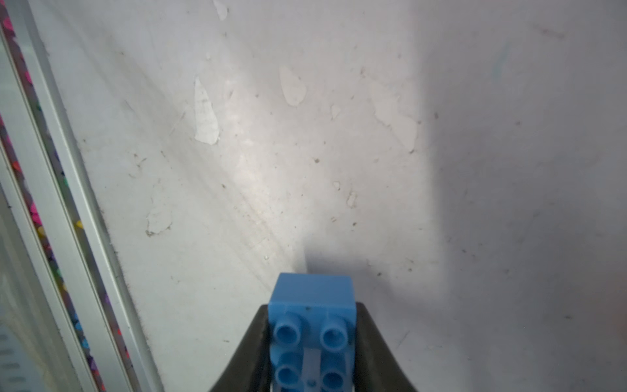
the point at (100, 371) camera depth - 0.155 m
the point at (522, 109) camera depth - 0.092 m
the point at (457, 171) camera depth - 0.099 m
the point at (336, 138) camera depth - 0.104 m
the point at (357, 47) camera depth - 0.096 m
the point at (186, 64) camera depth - 0.107 m
